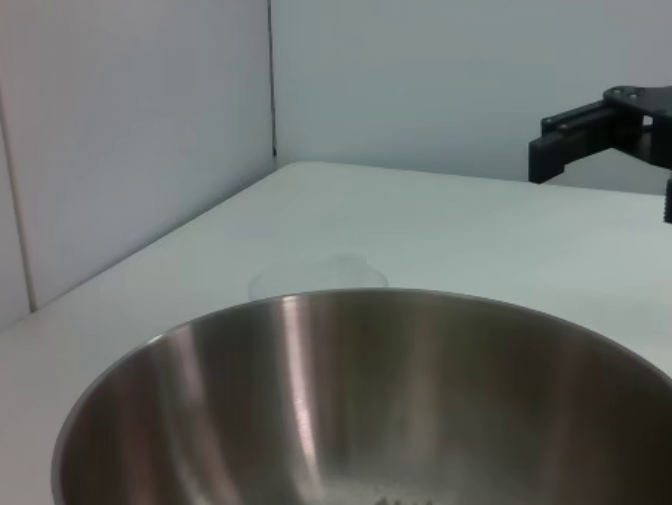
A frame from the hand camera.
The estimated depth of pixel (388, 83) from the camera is 87.0 cm.
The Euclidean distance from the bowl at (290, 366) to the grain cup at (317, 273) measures 25.5 cm.
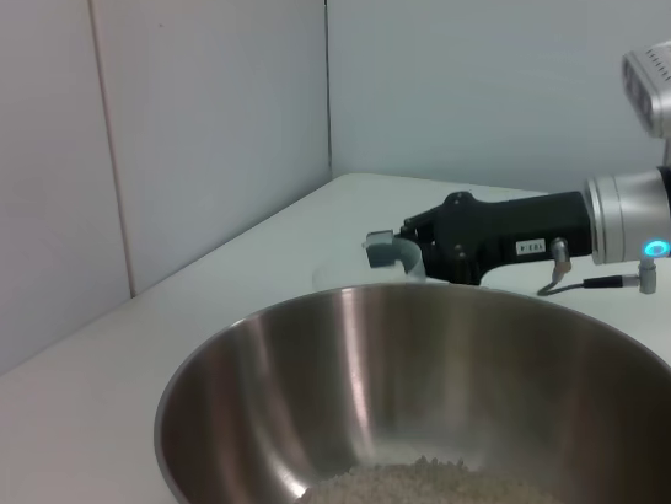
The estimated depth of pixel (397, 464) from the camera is 39.7 cm.
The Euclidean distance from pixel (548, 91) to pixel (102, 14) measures 49.4 cm.
